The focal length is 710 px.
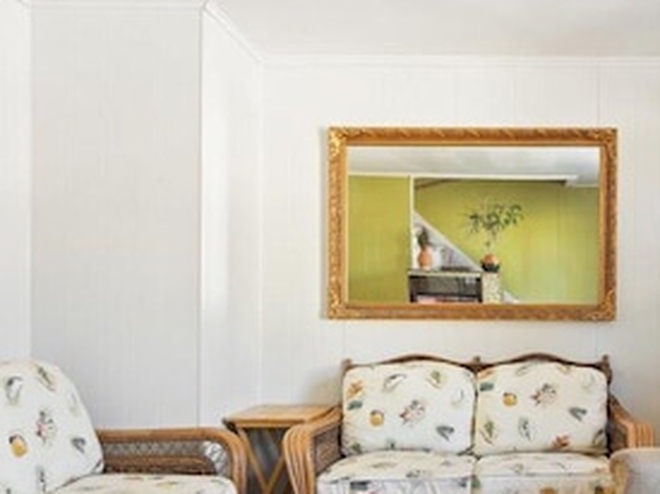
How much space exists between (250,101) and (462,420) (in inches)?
75.4

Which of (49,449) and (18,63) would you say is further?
(18,63)

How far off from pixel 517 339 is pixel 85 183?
7.10ft

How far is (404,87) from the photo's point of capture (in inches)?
149

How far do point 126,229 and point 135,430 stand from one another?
873mm

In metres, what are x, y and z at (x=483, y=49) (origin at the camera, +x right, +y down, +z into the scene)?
(0.78, -0.97, 3.59)

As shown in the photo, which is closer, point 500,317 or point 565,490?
point 565,490

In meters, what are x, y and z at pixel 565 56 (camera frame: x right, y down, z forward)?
(1.22, -0.97, 3.62)

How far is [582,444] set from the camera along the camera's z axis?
10.1 ft

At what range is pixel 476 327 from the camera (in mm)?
3610

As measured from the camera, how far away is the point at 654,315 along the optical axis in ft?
11.3

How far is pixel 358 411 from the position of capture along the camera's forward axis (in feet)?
10.8

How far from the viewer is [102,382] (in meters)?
3.17

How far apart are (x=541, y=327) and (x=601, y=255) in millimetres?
479

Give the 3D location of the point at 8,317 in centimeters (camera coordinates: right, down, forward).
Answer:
(-132, 31, 315)

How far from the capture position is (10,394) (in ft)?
8.66

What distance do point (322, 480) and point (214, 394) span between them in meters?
0.67

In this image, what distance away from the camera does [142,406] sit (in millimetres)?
3142

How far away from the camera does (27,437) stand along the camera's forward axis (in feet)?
8.46

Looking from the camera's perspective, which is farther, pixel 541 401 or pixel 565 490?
pixel 541 401

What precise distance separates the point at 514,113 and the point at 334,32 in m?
0.99
